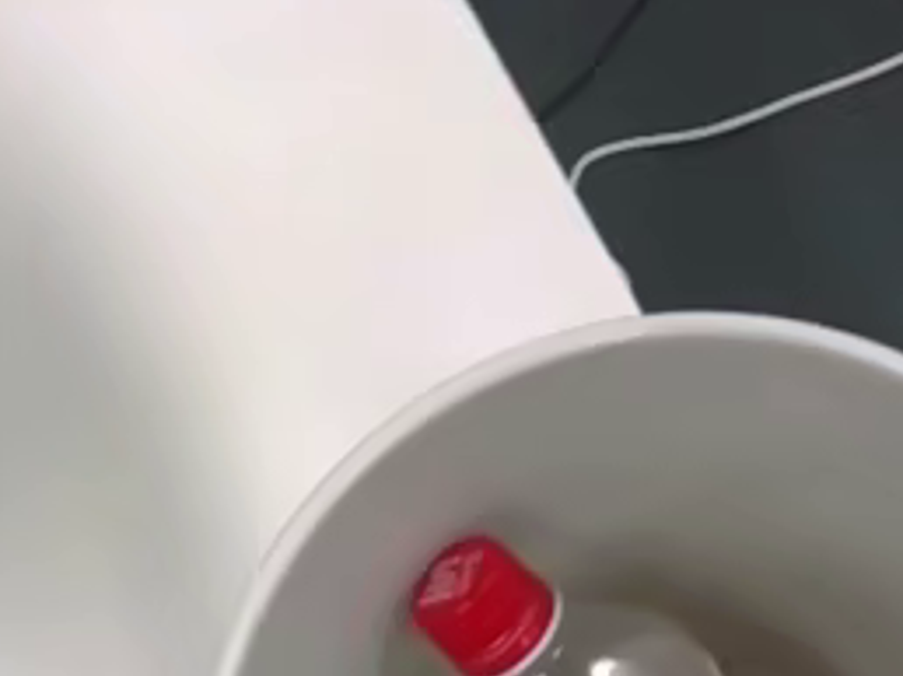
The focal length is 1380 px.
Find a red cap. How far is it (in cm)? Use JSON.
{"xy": [484, 611], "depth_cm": 34.5}
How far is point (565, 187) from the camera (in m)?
0.612
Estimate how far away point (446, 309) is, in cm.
59.3
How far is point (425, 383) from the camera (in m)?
0.581
